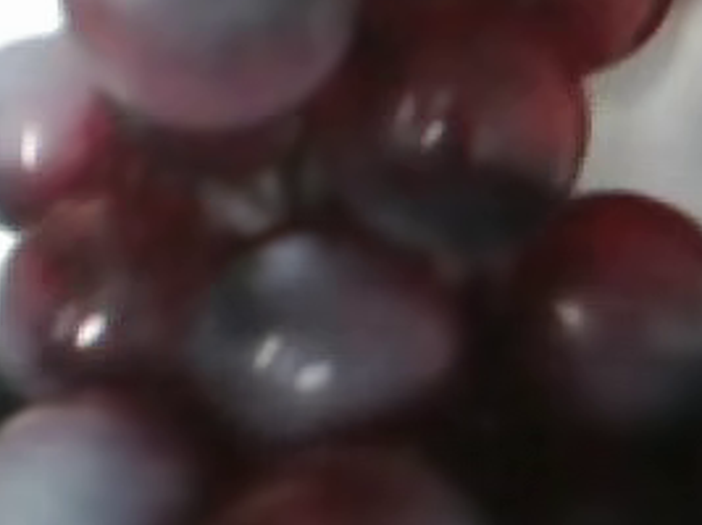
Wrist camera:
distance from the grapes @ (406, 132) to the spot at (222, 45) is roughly 15 millimeters
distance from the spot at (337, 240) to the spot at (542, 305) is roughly 16 millimeters
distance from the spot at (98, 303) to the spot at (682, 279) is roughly 42 millimeters
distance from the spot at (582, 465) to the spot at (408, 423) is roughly 15 millimeters
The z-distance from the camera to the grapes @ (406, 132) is 89 millimeters.
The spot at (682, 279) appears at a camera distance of 95 millimeters.
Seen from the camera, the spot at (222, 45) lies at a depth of 83 millimeters.
